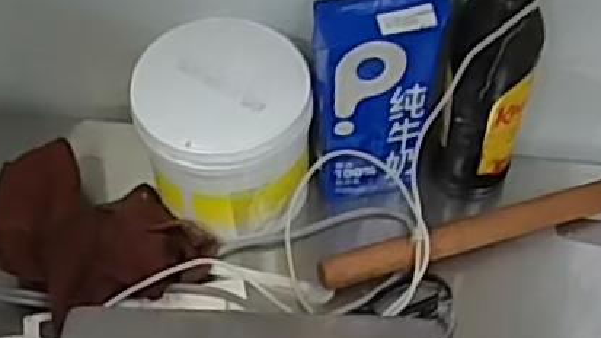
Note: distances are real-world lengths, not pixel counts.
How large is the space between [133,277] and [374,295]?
8.63 inches

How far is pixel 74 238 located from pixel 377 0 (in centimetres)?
33.3

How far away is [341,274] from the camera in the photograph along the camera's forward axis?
2.502 feet

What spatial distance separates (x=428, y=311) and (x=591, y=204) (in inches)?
8.01

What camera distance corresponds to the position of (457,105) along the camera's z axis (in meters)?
0.785

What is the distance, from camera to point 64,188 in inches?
31.85

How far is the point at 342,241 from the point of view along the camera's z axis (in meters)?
0.974

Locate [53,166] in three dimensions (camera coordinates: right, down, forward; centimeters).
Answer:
(-23.3, -0.1, 81.8)

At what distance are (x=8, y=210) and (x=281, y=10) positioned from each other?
0.307m

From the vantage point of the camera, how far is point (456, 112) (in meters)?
0.790

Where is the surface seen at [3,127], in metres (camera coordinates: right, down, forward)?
(-0.334, -0.045, 0.983)

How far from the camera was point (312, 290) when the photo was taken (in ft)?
2.601

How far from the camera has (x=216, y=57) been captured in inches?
31.06

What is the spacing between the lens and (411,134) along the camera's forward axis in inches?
31.55

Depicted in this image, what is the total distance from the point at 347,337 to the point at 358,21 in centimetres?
26.3

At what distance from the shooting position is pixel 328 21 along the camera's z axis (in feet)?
2.419

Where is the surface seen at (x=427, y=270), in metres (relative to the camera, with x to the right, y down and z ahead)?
(0.117, 0.093, 0.785)

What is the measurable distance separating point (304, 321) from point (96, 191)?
13.48 inches
